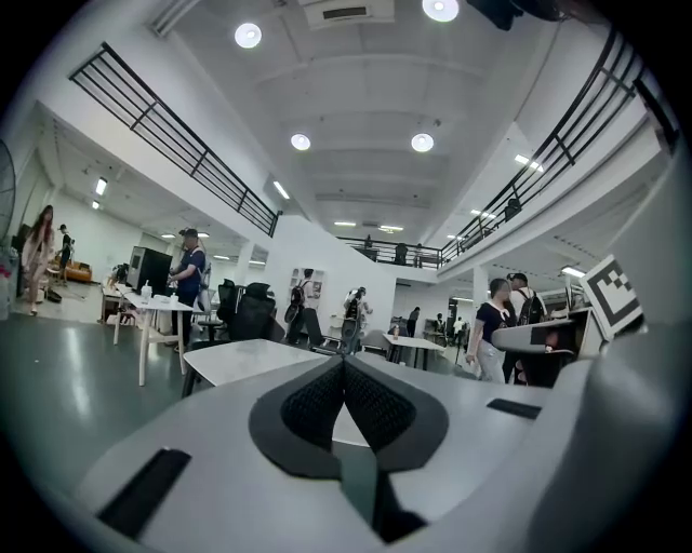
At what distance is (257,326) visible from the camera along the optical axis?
1.36 meters

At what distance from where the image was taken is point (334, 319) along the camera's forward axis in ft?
12.21

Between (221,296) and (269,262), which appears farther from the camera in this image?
(269,262)

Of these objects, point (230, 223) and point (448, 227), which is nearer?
point (230, 223)

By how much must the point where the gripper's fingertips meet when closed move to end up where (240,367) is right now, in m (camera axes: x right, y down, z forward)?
(-0.450, 0.335, 0.466)

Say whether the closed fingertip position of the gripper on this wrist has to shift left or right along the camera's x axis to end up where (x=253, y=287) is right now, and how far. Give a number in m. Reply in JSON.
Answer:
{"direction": "left", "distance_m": 0.924}

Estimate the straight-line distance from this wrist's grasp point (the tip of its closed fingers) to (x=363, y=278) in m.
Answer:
3.91

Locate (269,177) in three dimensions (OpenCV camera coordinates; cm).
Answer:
(-283.2, -380.7, 534.4)

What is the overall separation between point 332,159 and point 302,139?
5.790ft

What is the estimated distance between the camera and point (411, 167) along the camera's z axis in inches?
179.60

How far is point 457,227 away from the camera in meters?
6.16

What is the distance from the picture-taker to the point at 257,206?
4037 millimetres

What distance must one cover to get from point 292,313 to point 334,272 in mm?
1500

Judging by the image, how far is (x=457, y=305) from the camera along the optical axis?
205.91 inches

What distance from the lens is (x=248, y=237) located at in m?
3.80

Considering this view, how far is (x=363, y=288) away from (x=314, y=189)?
542.3cm

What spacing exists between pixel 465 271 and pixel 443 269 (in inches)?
40.27

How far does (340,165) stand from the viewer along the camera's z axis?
5116mm

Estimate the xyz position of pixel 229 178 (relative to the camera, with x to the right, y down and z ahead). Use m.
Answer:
(-2.728, -2.358, 3.074)

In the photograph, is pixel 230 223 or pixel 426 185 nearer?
pixel 230 223

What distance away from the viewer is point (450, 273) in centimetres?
413.1

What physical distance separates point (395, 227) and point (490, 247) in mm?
5644

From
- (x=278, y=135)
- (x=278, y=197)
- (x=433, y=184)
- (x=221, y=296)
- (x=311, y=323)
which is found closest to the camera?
(x=311, y=323)

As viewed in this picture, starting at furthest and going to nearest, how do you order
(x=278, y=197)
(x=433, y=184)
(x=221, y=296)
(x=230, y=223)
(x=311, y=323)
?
(x=278, y=197)
(x=433, y=184)
(x=230, y=223)
(x=221, y=296)
(x=311, y=323)

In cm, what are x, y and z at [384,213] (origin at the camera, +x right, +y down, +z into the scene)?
(188.7, -300.7, 724.7)

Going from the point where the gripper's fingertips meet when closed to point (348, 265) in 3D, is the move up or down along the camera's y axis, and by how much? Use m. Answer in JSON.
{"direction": "up", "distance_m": 0.358}

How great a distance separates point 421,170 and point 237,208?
559.3cm
